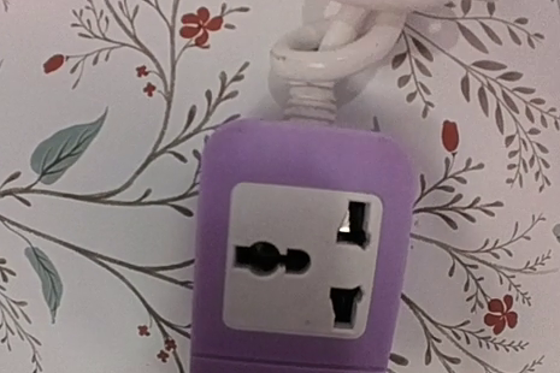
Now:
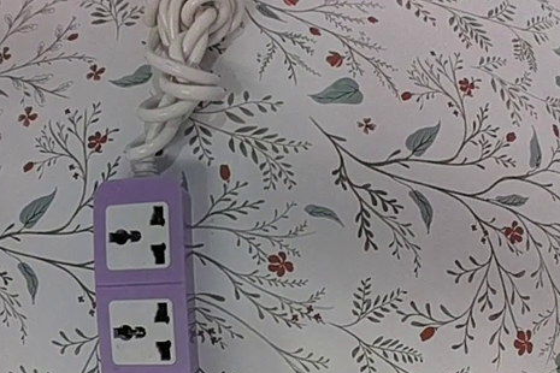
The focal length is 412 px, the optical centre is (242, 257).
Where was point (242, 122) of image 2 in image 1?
[484, 50]
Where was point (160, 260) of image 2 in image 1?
[344, 319]
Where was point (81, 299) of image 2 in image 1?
[144, 330]
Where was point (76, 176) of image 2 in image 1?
[150, 90]
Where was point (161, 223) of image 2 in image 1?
[361, 241]
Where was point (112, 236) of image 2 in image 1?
[242, 253]
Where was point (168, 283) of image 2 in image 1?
[350, 367]
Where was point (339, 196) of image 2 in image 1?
out of view
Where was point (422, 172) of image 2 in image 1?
out of view
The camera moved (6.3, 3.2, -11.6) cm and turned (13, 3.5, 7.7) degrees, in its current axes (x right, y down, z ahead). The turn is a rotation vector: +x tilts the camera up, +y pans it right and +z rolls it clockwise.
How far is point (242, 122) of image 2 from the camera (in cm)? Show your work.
In image 1: (484, 50)
Lens distortion: too large to triangulate
Depth ≈ 23.9 cm
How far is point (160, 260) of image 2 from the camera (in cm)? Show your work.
In image 1: (344, 319)
Lens distortion: small
Without the rotation = (344, 319) rotated by (-13, -3.5, -7.7) degrees = (337, 404)
Shift in x = 337 − 160 = 177 px
Pixels from centre = 337 − 242 = 95 px
Depth = (focal length × move right − pixels from centre × move ahead) / shift = (412 × 6.3 − 95 × (-11.6)) / 177 = (2595.6 − (-1102)) / 177 = 3697.6 / 177 = 20.9 cm
